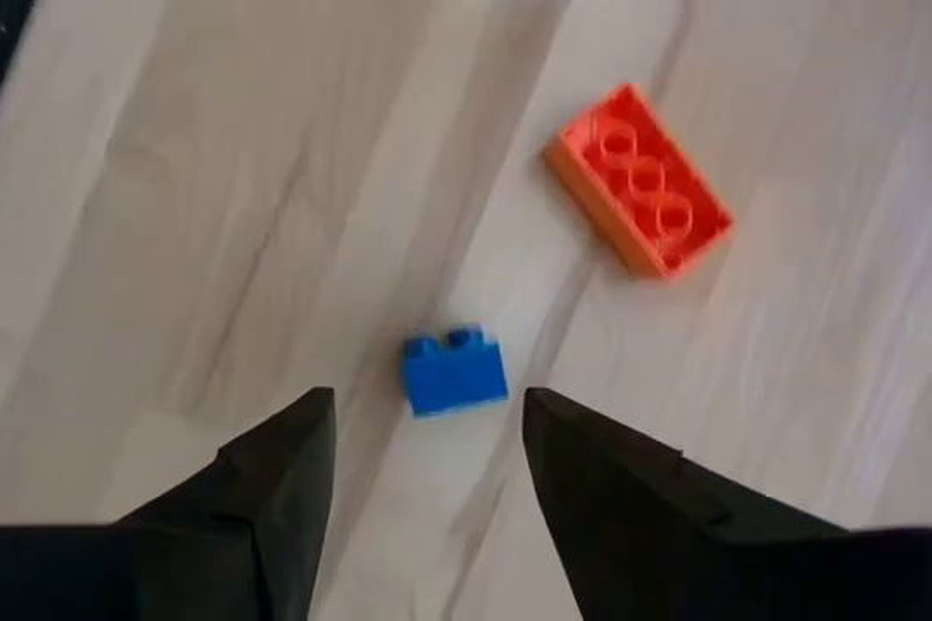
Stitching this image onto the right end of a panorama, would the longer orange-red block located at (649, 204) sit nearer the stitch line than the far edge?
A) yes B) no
B) no
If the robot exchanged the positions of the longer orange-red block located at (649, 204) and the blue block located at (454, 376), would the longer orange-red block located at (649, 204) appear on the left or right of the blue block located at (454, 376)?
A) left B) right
A) left
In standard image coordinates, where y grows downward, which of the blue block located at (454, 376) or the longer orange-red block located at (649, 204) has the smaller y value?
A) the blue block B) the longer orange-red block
B) the longer orange-red block
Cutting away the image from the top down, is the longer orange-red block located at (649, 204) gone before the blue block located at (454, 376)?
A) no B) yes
B) yes
